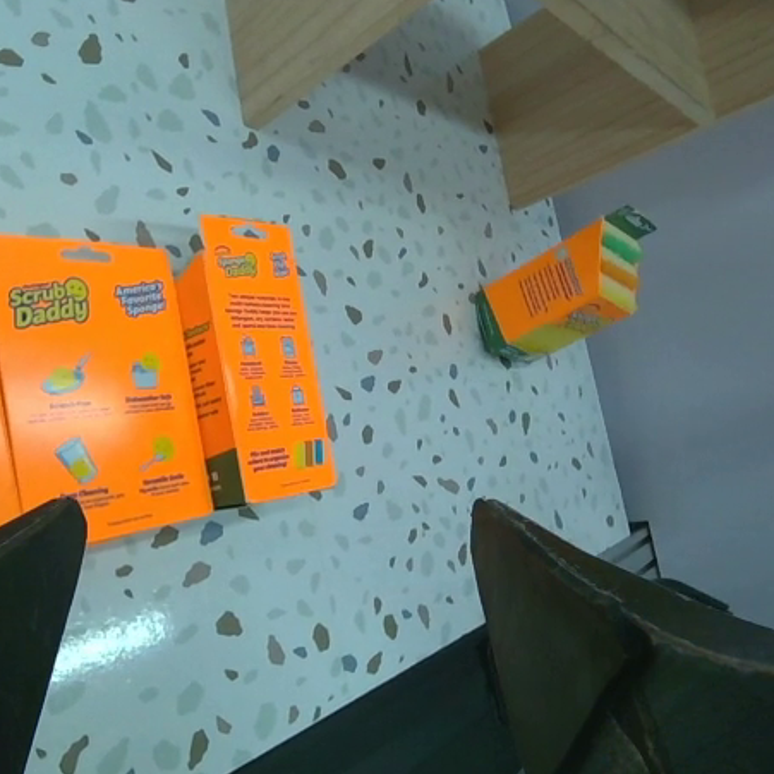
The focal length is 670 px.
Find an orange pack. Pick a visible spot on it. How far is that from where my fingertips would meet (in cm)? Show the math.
Where the fingertips would meet: at (274, 509), depth ≈ 14.8 cm
Orange pack: at (249, 345), depth ≈ 37.3 cm
Ahead = object depth − fingertip depth = 37.3 − 14.8 = 22.5 cm
Right of the fingertips ≈ -2.6 cm
Down from the fingertips ≈ -5.4 cm
Total distance = √(ahead² + right² + down²) = √(22.5² + (-2.6)² + (-5.4)²) = 23.3 cm
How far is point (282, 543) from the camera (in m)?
0.447
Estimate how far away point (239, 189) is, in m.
0.483
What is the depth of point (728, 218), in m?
0.743
